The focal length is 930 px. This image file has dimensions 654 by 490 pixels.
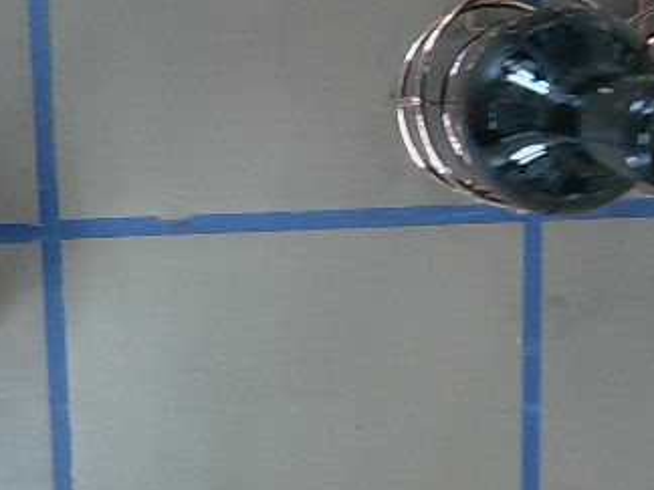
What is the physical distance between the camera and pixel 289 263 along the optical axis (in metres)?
0.472

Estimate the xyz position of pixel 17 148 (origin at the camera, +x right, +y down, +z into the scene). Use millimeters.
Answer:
(-152, -48, 460)

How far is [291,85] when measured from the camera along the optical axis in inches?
18.15

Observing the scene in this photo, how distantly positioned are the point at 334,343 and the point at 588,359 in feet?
0.437

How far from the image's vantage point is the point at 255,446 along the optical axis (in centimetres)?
48.4

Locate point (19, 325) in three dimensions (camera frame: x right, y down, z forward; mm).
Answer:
(-154, 40, 472)

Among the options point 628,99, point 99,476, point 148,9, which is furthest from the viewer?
point 99,476

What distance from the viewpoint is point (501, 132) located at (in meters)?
0.301

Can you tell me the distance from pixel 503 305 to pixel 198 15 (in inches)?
8.32

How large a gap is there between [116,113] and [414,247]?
0.162m

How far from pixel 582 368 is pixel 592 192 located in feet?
0.660

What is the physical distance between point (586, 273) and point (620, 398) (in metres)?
0.070

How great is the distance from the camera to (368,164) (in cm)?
46.7

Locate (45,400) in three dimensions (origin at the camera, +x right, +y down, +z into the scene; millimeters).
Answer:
(-142, 79, 477)

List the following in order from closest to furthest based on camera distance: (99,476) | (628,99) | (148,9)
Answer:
(628,99) < (148,9) < (99,476)

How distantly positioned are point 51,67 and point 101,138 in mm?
41

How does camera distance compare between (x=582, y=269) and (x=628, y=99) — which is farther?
(x=582, y=269)

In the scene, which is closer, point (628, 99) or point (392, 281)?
point (628, 99)

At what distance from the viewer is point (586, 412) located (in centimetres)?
48.8

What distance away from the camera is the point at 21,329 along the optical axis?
0.472m

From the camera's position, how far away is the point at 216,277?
0.472 m

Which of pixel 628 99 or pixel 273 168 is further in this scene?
pixel 273 168

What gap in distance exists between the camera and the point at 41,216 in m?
0.465
